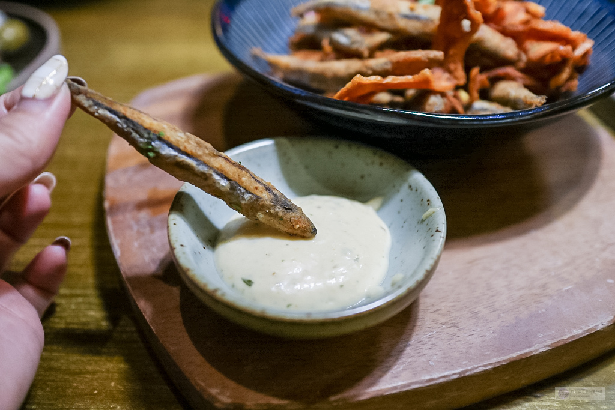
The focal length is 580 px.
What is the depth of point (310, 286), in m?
0.177
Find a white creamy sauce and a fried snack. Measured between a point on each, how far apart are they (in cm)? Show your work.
White creamy sauce: pixel (307, 260), depth ~ 18.5 cm
Fried snack: pixel (196, 162), depth ~ 18.4 cm
Offset in the image plane ~ 4.7 cm
Depth offset = 18.5 - 18.4 = 0.1 cm
Distance = sqrt(offset in the image plane**2 + depth offset**2) = sqrt(4.7**2 + 0.1**2) = 4.7 cm
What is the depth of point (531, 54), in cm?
24.3
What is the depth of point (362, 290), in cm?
17.9
